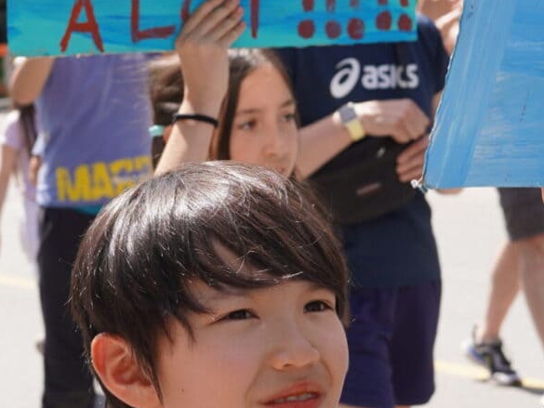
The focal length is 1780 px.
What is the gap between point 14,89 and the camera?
19.0 feet

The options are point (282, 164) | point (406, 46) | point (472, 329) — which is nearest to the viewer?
point (282, 164)

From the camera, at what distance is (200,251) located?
6.49ft

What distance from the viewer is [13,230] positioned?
1311cm

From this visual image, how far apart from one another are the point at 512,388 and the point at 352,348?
10.4ft

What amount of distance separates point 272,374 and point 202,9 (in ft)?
5.18

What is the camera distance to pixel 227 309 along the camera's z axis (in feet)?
6.44

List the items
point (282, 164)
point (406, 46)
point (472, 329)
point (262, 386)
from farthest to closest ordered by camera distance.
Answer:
point (472, 329) → point (406, 46) → point (282, 164) → point (262, 386)

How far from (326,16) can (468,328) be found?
5.33 meters

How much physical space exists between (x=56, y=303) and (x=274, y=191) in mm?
3460

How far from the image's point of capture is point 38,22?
11.2 ft

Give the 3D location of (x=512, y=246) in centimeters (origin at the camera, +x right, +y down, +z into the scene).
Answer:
(96, 17, 708)

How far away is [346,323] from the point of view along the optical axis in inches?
85.0

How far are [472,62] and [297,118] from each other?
2.36m

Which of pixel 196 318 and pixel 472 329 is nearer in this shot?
pixel 196 318

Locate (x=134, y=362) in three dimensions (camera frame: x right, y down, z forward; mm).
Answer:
(-160, 185, 2084)

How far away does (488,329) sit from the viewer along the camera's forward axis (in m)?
7.53

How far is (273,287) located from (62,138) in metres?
3.81

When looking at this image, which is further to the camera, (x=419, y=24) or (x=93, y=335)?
(x=419, y=24)

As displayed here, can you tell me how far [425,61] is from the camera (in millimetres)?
4804

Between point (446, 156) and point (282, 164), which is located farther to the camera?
point (282, 164)

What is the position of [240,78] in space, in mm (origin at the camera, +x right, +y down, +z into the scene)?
(-70, -277, 3914)

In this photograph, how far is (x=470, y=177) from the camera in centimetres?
216
